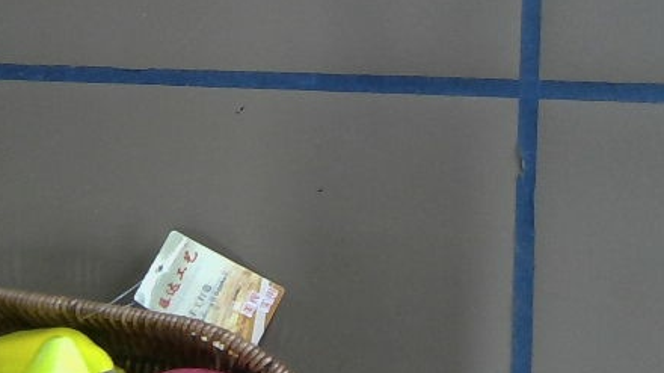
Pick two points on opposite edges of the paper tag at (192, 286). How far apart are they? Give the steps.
True size ≈ 7.4 cm
Opposite edges: (151, 264), (268, 326)
Size in the image = sqrt((268 - 151)^2 + (326 - 264)^2) = 132 px
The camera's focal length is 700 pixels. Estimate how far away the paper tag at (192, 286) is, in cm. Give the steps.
Depth = focal length * true size / size in the image = 700 * 7.4 / 132 = 39.2 cm
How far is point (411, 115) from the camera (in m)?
0.380
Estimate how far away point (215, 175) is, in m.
0.397
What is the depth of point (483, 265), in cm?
36.3
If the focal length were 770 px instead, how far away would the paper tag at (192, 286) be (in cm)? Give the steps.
Depth = focal length * true size / size in the image = 770 * 7.4 / 132 = 43.2 cm
